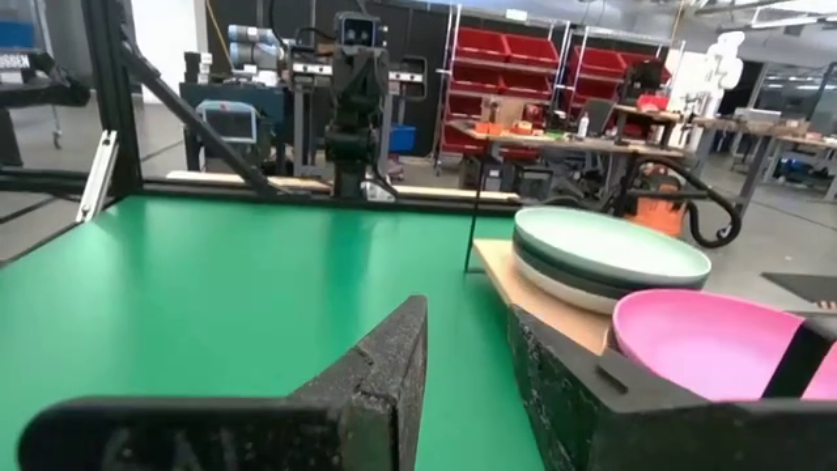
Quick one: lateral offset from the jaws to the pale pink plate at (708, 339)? About 22.9 cm right.
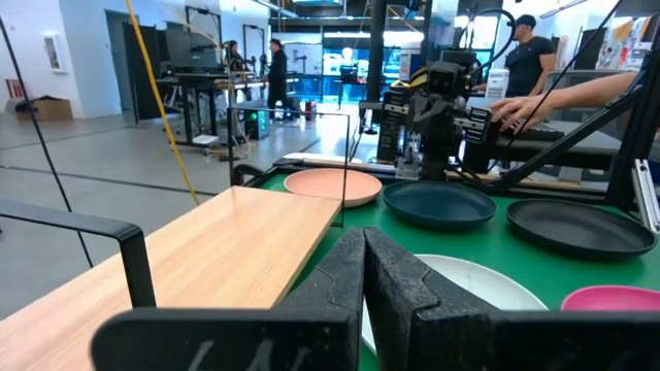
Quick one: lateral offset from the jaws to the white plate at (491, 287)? About 17.3 cm right.
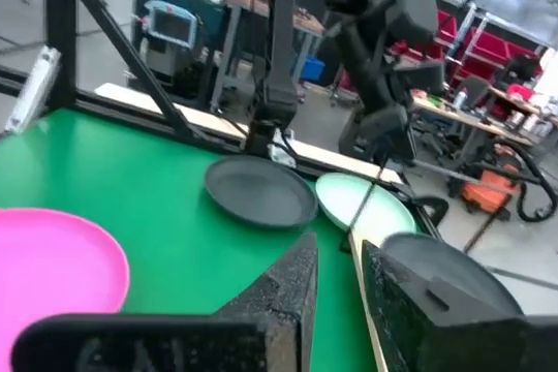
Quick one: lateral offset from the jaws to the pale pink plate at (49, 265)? About 25.7 cm left.
